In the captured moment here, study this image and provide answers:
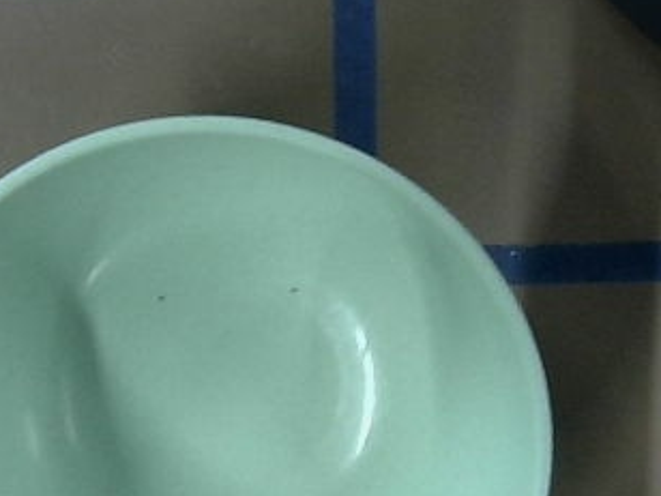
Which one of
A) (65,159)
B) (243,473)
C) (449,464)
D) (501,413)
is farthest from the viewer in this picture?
(243,473)

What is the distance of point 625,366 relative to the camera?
0.250 m

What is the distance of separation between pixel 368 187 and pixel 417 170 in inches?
1.96

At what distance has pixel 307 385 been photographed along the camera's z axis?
243 millimetres

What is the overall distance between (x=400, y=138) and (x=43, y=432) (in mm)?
110

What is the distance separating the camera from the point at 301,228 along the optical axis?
23.1 centimetres

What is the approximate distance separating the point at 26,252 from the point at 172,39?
0.061 metres

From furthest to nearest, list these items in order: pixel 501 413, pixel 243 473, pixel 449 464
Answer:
1. pixel 243 473
2. pixel 449 464
3. pixel 501 413

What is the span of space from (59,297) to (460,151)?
0.101 m

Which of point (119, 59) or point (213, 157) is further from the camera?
point (119, 59)

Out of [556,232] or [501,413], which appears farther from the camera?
[556,232]

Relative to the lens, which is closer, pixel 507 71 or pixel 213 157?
pixel 213 157

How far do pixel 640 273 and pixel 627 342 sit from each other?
0.017 m

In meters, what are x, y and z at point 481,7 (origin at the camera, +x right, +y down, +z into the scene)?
(0.034, -0.055, 0.233)

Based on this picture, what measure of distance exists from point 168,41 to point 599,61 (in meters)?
0.100

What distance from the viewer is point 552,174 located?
24.1 centimetres

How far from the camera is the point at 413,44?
235 mm

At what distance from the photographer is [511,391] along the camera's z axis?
200mm

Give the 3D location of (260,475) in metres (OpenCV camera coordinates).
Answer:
(-0.018, 0.057, 0.247)

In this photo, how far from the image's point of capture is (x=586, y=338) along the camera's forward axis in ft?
0.815

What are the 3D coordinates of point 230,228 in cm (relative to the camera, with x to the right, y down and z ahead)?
(-2.4, -0.5, 23.6)

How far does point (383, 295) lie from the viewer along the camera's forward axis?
0.764ft

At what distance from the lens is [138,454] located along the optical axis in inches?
9.71
